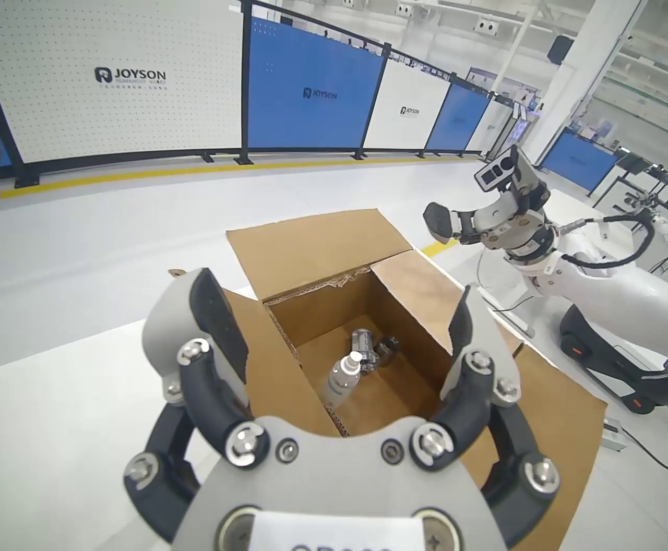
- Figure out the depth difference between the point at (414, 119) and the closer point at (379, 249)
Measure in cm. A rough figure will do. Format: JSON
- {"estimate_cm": 288}
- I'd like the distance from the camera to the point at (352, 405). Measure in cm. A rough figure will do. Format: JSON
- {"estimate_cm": 39}
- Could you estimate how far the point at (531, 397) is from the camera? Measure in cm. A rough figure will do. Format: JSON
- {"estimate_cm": 29}
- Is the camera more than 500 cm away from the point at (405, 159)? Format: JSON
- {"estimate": false}
